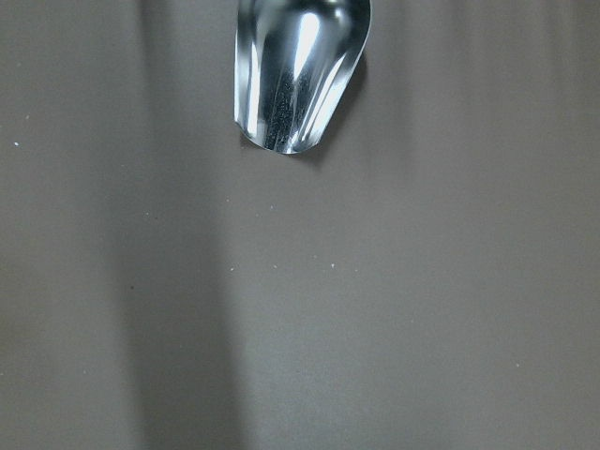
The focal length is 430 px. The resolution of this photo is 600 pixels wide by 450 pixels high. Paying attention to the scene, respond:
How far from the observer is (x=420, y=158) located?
34.8 centimetres

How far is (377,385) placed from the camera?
0.358 metres

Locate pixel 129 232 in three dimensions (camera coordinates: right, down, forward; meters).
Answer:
(-0.138, 0.008, 0.351)

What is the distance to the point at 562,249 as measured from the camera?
0.352 meters

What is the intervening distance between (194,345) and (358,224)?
167 mm

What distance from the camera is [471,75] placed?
1.131 feet

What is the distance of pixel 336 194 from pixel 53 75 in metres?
0.244

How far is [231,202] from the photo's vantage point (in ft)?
1.147

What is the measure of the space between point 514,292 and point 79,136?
373 millimetres

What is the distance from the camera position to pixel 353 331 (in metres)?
0.355

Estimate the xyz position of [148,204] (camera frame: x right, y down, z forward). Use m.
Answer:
(-0.123, -0.015, 0.349)

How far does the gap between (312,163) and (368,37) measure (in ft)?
0.358

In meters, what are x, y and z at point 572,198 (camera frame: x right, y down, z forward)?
(0.219, -0.020, 0.350)

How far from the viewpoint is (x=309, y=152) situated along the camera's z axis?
1.141ft

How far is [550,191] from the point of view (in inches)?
13.76

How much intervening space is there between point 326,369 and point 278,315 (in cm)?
6.0

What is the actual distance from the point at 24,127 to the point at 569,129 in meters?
0.436

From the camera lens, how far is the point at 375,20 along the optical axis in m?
0.343
